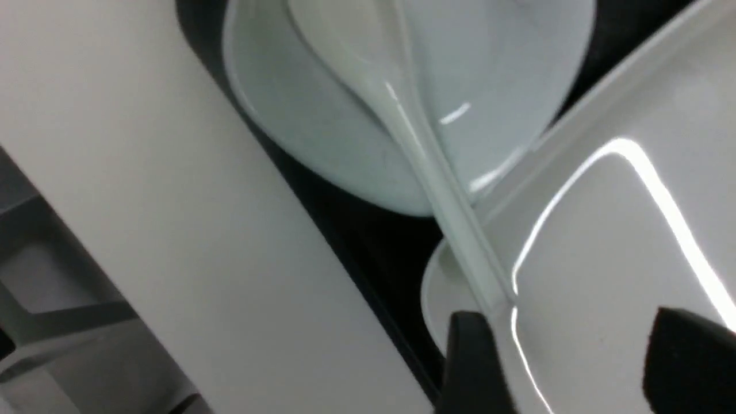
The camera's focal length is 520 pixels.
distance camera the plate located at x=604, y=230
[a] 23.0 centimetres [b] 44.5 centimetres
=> a
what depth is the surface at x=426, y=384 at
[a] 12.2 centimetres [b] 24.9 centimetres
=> b
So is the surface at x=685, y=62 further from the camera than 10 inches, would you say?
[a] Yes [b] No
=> b
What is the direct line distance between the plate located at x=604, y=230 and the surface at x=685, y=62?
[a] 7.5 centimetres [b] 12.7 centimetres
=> a
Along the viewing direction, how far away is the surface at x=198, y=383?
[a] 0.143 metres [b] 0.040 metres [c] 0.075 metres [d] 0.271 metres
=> d
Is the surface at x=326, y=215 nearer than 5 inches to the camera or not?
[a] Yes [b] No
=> b
